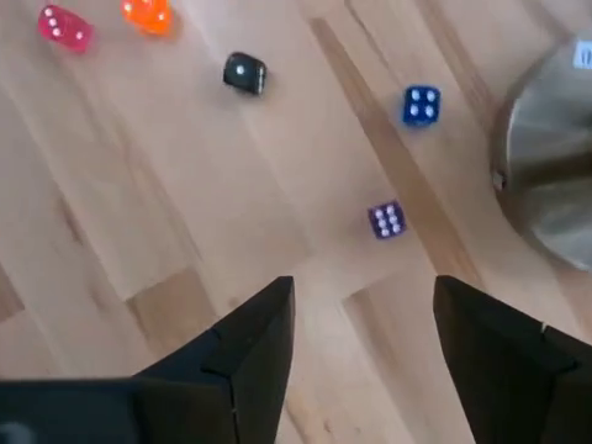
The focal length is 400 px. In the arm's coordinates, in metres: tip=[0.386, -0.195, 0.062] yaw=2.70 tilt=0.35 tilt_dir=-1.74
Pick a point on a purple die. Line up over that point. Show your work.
Purple die: at (386, 215)
Where the gripper would land: (372, 260)
Offset right in the image: about 0.006 m
Offset up in the image: about 0.020 m
Image right, in the arm's axes = (cos(yaw), sin(yaw)) = (cos(2.70), sin(2.70)) = (-0.904, 0.427)
Image up, in the arm's axes = (-sin(yaw), cos(yaw)) = (-0.427, -0.904)
Move = offset right * image right + offset up * image up = 0.006 * (-0.904, 0.427) + 0.020 * (-0.427, -0.904) = (-0.014, -0.016) m
Target = tip + move = (0.386, -0.195) + (-0.014, -0.016) = (0.372, -0.211) m
Length of the move = sqrt((-0.014)^2 + (-0.016)^2) = 0.021 m
Lined up to begin with (within 0.02 m)? 0.021 >= 0.02, so no
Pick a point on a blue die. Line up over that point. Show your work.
Blue die: at (421, 96)
Where the gripper would land: (372, 260)
Offset right in the image: about 0.019 m
Offset up in the image: about 0.067 m
Image right, in the arm's axes = (cos(yaw), sin(yaw)) = (cos(2.70), sin(2.70)) = (-0.904, 0.427)
Image up, in the arm's axes = (-sin(yaw), cos(yaw)) = (-0.427, -0.904)
Move = offset right * image right + offset up * image up = 0.019 * (-0.904, 0.427) + 0.067 * (-0.427, -0.904) = (-0.046, -0.052) m
Target = tip + move = (0.386, -0.195) + (-0.046, -0.052) = (0.340, -0.247) m
Length of the move = sqrt((-0.046)^2 + (-0.052)^2) = 0.069 m
Lined up to begin with (within 0.02 m)? 0.069 >= 0.02, so no
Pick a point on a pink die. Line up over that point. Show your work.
Pink die: at (65, 28)
Where the gripper would land: (372, 260)
Offset right in the image: about -0.128 m
Offset up in the image: about 0.099 m
Image right, in the arm's axes = (cos(yaw), sin(yaw)) = (cos(2.70), sin(2.70)) = (-0.904, 0.427)
Image up, in the arm's axes = (-sin(yaw), cos(yaw)) = (-0.427, -0.904)
Move = offset right * image right + offset up * image up = -0.128 * (-0.904, 0.427) + 0.099 * (-0.427, -0.904) = (0.073, -0.144) m
Target = tip + move = (0.386, -0.195) + (0.073, -0.144) = (0.459, -0.339) m
Length of the move = sqrt(0.073^2 + (-0.144)^2) = 0.161 m
Lined up to begin with (within 0.02 m)? 0.161 >= 0.02, so no
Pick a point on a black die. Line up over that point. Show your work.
Black die: at (246, 68)
Where the gripper would land: (372, 260)
Offset right in the image: about -0.051 m
Offset up in the image: about 0.079 m
Image right, in the arm's axes = (cos(yaw), sin(yaw)) = (cos(2.70), sin(2.70)) = (-0.904, 0.427)
Image up, in the arm's axes = (-sin(yaw), cos(yaw)) = (-0.427, -0.904)
Move = offset right * image right + offset up * image up = -0.051 * (-0.904, 0.427) + 0.079 * (-0.427, -0.904) = (0.012, -0.093) m
Target = tip + move = (0.386, -0.195) + (0.012, -0.093) = (0.398, -0.288) m
Length of the move = sqrt(0.012^2 + (-0.093)^2) = 0.094 m
Lined up to begin with (within 0.02 m)? 0.094 >= 0.02, so no
